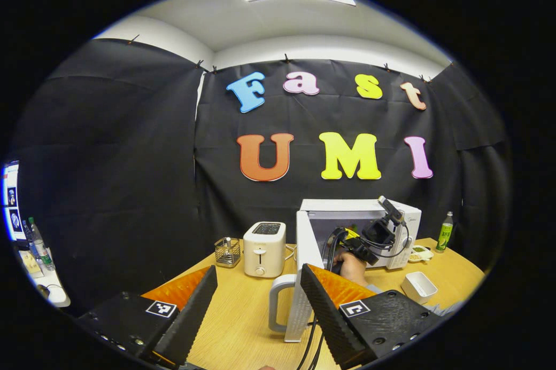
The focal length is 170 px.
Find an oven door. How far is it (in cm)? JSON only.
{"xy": [300, 299], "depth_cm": 15.9}
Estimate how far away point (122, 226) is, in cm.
54.3
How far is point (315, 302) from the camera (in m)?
0.10
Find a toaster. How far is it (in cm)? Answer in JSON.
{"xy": [264, 256], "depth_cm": 46.5}
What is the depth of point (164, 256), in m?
0.72
